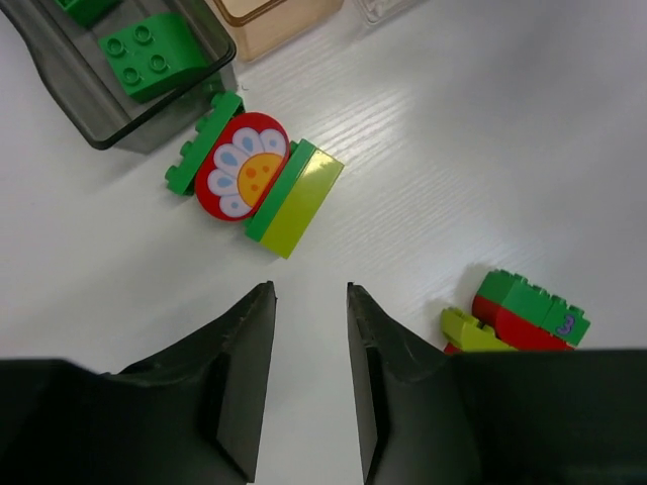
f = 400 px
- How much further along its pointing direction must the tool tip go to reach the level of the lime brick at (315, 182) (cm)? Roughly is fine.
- ~9 cm
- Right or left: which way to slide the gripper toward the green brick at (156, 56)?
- left
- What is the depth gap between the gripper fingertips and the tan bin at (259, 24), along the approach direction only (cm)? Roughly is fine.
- ~12 cm
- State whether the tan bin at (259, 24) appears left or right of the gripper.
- left
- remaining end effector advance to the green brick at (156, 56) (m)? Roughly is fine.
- ~0.13 m
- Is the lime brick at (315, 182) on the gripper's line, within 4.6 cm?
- yes
